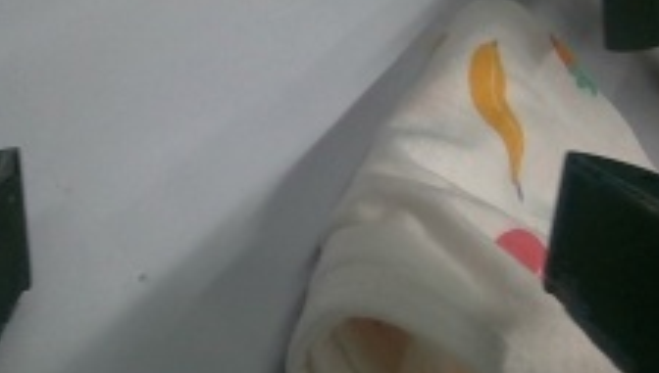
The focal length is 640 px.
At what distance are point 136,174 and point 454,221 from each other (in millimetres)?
61

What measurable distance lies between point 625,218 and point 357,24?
0.376ft

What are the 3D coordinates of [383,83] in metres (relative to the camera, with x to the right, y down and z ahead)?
(0.014, -0.029, 0.179)

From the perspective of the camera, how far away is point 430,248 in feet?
0.38

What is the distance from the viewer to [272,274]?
0.429ft

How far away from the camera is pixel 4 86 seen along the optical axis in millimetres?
114

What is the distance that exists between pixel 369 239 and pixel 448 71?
2.73 inches

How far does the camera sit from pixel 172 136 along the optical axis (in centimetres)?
13.2

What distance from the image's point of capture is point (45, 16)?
0.13 m

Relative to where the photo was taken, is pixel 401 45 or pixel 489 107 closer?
pixel 489 107

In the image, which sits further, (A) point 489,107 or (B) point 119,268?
(A) point 489,107

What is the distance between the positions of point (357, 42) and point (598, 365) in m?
0.11

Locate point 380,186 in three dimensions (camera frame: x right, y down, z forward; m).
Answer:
(0.009, 0.000, 0.125)

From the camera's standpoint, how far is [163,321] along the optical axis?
11.3cm

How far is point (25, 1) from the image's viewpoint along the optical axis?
124 mm

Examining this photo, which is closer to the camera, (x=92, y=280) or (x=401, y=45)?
(x=92, y=280)

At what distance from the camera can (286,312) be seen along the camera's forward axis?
129mm

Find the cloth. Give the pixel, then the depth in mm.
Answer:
[448,259], 116 mm
